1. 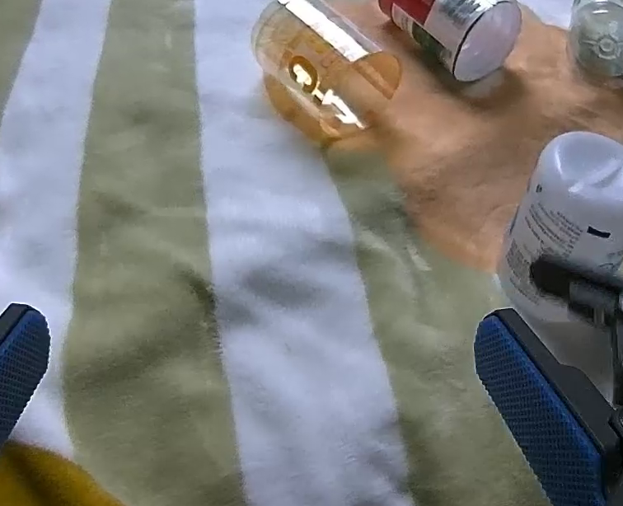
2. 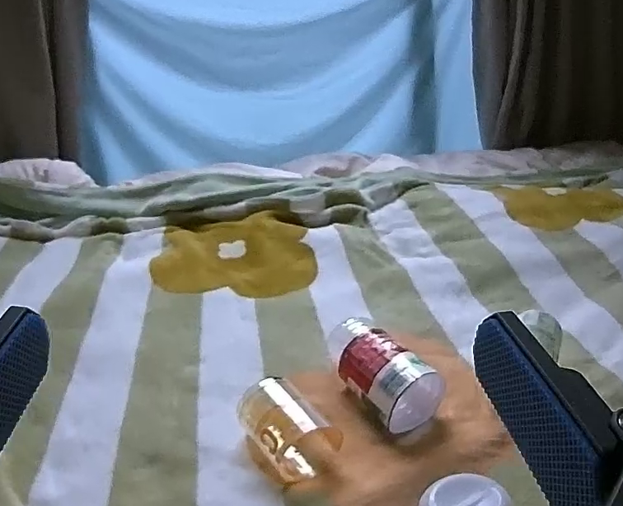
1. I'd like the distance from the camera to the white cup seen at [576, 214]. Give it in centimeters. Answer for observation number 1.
18.7 centimeters
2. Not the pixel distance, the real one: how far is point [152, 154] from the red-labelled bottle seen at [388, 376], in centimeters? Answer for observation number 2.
101.2 centimeters
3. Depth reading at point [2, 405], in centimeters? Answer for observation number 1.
8.5 centimeters
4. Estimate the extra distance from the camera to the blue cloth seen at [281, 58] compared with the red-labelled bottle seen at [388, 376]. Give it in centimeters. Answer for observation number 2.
78.4 centimeters
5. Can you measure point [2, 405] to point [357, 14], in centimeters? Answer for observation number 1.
35.1 centimeters
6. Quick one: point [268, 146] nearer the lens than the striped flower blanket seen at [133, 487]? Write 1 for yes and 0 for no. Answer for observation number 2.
0
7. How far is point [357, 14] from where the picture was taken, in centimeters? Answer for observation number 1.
34.9 centimeters
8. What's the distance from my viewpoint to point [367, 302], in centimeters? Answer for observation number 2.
63.4 centimeters
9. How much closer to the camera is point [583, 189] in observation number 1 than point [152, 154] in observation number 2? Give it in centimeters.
106.5 centimeters
